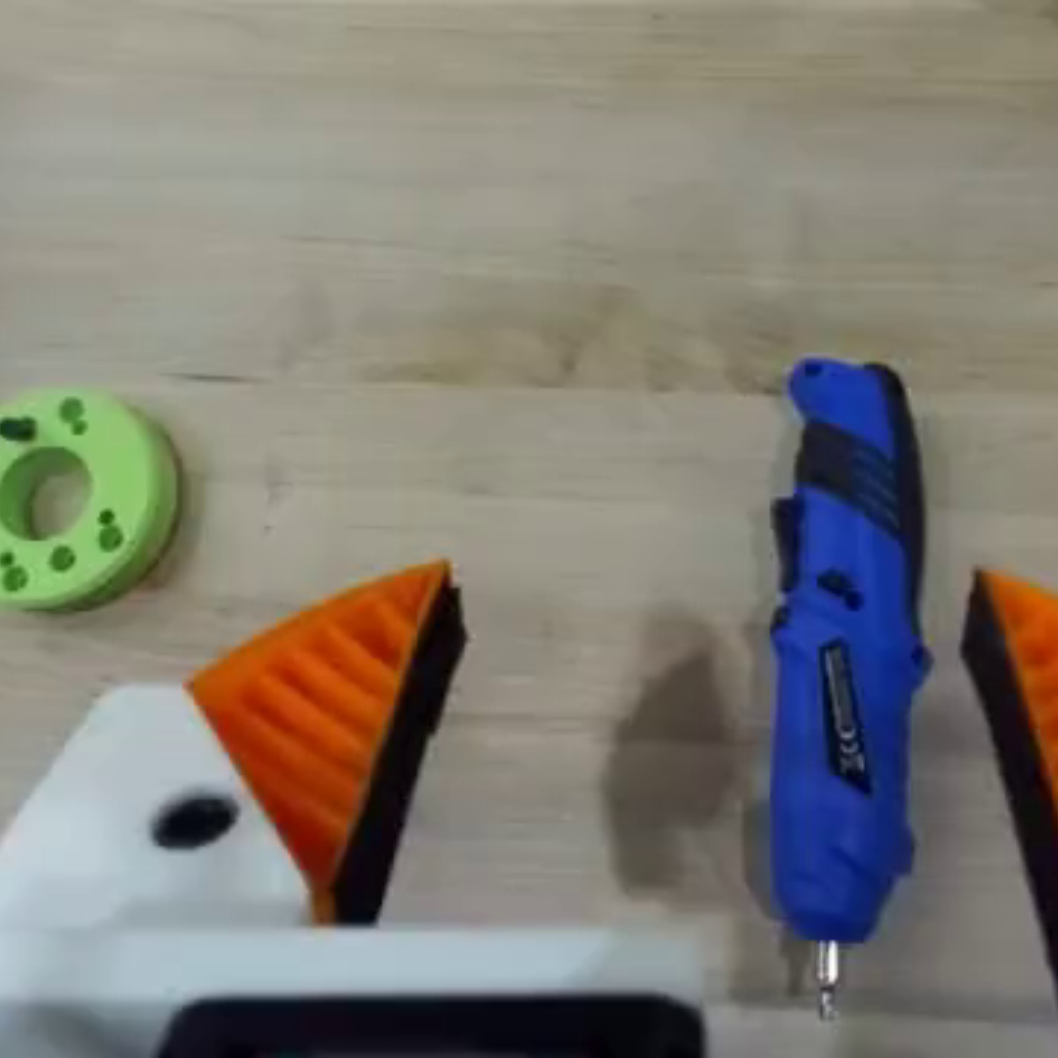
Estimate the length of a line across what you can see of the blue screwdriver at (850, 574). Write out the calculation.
Actual size ≈ 20.0 cm
Endpoints: (850, 365), (850, 944)
Size in the image = 944 − 365 = 579 px
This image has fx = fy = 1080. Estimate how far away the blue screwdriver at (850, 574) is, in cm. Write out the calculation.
Distance = focal length × actual size ÷ size in the image = 1080 × 20.0 ÷ 579 = 37.3 cm
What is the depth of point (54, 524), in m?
0.43
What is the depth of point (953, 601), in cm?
40.8
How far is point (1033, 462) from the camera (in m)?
0.42
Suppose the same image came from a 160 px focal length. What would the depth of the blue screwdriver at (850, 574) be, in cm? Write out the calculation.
Distance = focal length × actual size ÷ size in the image = 160 × 20.0 ÷ 579 = 5.5 cm
